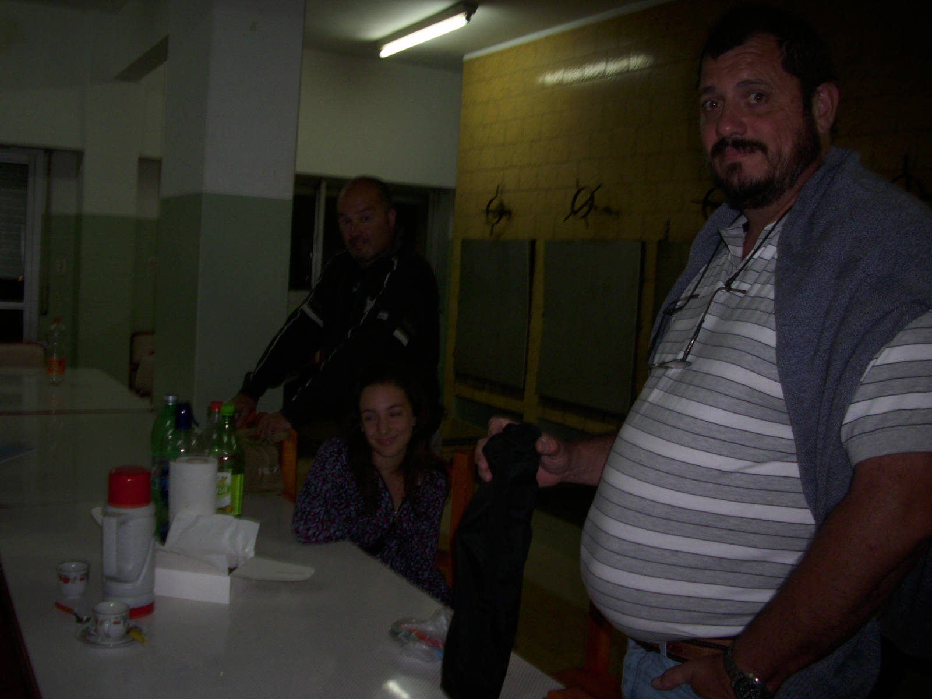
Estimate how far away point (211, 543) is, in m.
1.70
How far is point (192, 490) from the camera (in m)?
1.95
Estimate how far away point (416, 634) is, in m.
1.48
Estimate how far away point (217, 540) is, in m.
1.70
